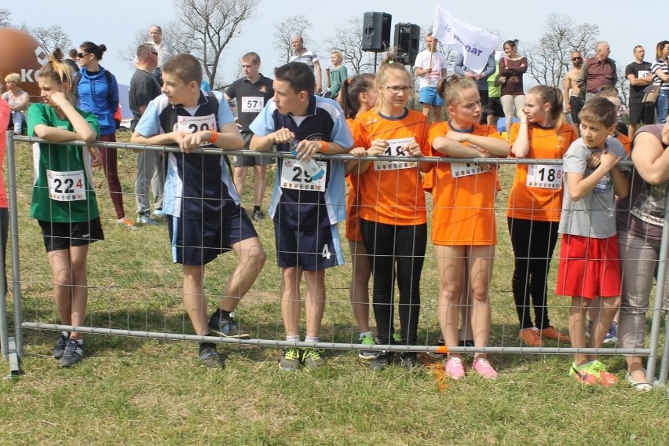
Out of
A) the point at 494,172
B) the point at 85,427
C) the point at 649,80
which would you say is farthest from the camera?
the point at 649,80

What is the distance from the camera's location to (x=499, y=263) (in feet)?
23.7

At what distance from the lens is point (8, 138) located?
3.98m

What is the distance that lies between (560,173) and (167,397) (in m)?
2.74

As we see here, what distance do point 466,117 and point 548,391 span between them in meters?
1.63

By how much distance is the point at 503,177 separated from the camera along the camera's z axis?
39.4 ft

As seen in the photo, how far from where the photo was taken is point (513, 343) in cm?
492

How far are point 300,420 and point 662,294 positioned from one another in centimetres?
222

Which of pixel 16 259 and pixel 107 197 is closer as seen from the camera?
pixel 16 259

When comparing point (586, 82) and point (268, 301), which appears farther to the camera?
point (586, 82)

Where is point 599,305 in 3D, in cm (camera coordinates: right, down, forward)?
(156, 49, 409)

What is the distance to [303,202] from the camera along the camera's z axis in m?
4.06

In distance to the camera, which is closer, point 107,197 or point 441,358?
point 441,358

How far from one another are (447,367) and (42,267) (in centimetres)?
403

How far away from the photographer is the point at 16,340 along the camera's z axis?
4137mm

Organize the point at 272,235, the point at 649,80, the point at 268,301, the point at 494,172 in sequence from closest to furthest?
the point at 494,172, the point at 268,301, the point at 272,235, the point at 649,80

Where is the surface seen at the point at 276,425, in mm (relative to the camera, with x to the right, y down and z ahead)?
(-290, 1014, 3479)

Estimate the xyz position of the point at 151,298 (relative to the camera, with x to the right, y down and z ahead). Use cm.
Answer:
(-149, 62, 564)

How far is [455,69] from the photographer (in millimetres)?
11945

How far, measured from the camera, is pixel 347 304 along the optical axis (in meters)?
5.68

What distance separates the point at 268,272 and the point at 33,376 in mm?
2913

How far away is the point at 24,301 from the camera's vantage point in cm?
539

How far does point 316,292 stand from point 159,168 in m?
4.22
